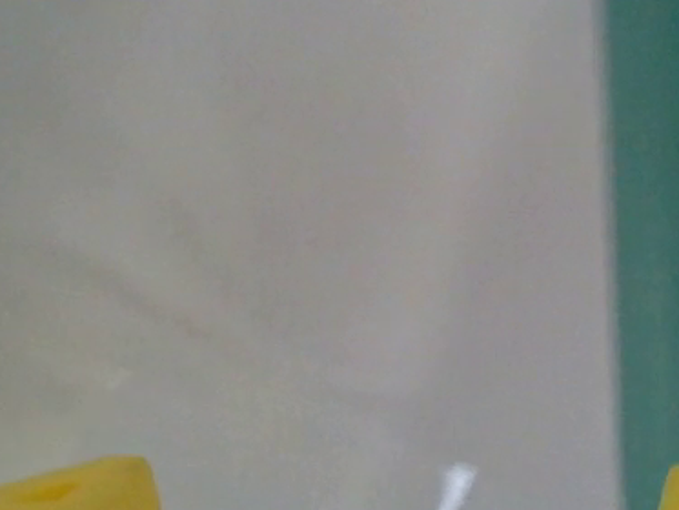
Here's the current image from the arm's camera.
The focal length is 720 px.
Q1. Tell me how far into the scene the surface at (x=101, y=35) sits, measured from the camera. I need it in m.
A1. 0.127 metres

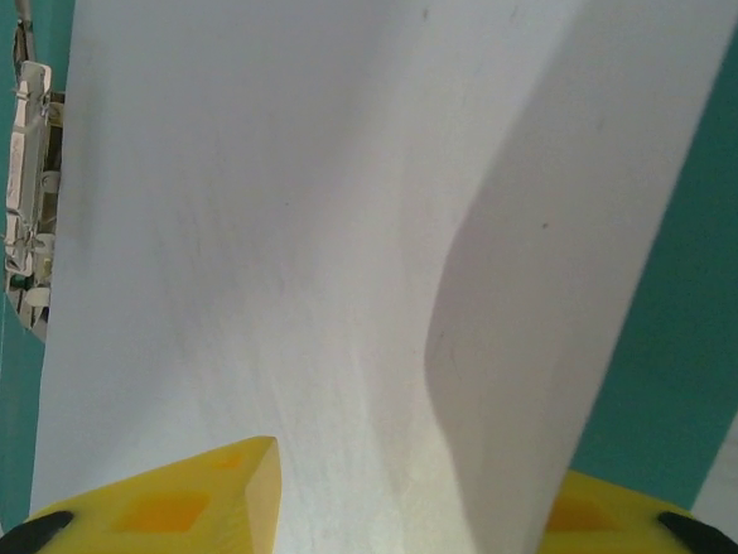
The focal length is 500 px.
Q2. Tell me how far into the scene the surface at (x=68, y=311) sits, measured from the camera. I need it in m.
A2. 0.194 metres

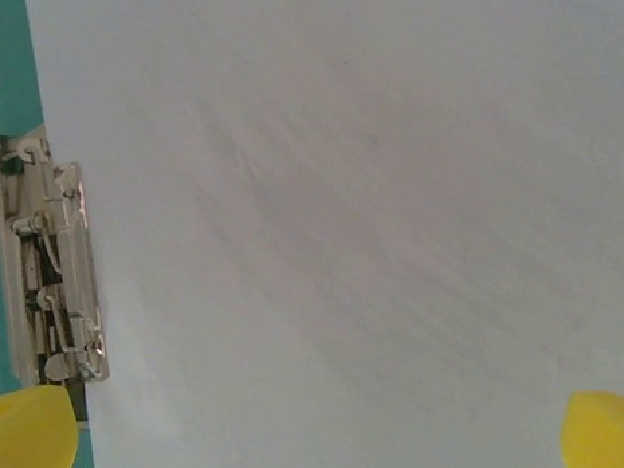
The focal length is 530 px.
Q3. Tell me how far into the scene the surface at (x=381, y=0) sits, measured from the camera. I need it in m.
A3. 0.141 metres

